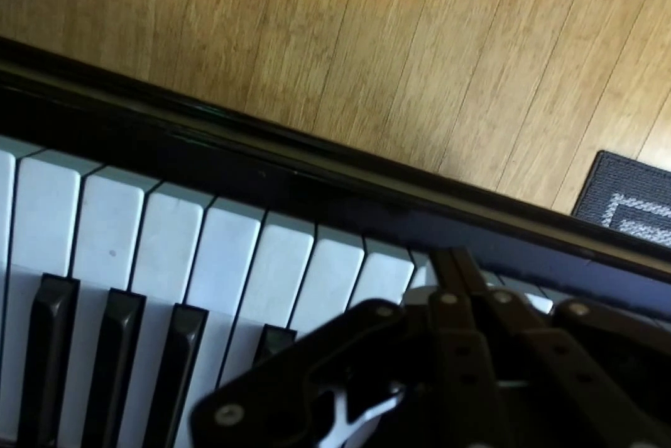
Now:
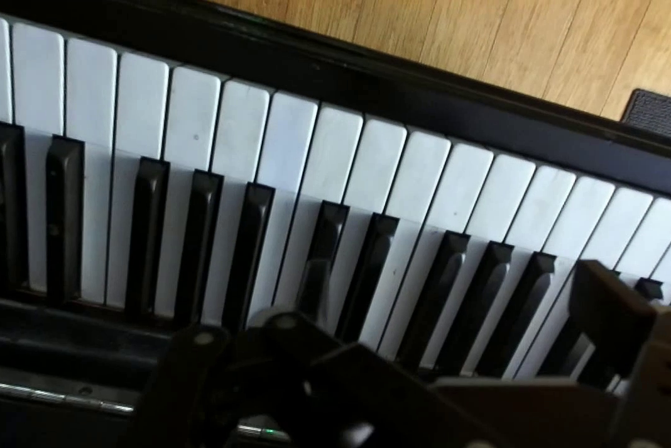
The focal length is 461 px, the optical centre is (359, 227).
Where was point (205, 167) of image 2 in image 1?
[123, 286]
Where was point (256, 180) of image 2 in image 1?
[186, 301]
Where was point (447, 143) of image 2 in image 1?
[410, 265]
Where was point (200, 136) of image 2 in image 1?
[118, 252]
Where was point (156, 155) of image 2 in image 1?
[62, 272]
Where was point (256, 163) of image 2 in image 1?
[186, 282]
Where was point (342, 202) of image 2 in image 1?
[287, 326]
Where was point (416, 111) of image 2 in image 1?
[377, 224]
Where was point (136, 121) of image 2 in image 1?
[38, 234]
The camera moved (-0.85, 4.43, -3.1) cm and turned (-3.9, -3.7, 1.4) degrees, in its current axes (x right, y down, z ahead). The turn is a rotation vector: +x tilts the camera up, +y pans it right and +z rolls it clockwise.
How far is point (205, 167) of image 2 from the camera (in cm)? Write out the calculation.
Match in image 1: (123, 286)
Lens distortion: small
Without the rotation = (123, 286) rotated by (3.9, 3.7, -1.4) degrees = (162, 258)
Shift in y = 258 - 167 = 91 px
Pixels from centre = 258 - 227 = 31 px
Depth = (focal length * move down - pixels from centre * move ahead) / shift = (461 * 4.43 - 31 * (-3.1)) / 91 = (2042.23 - (-96.1)) / 91 = 2138.33 / 91 = 23.5 cm
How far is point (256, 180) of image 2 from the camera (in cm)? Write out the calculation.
Match in image 1: (186, 301)
Lens distortion: small
Without the rotation = (186, 301) rotated by (3.9, 3.7, -1.4) degrees = (222, 272)
Shift in y = 272 - 180 = 92 px
Pixels from centre = 272 - 227 = 45 px
Depth = (focal length * move down - pixels from centre * move ahead) / shift = (461 * 4.43 - 45 * (-3.1)) / 92 = (2042.23 - (-139.5)) / 92 = 2181.73 / 92 = 23.7 cm
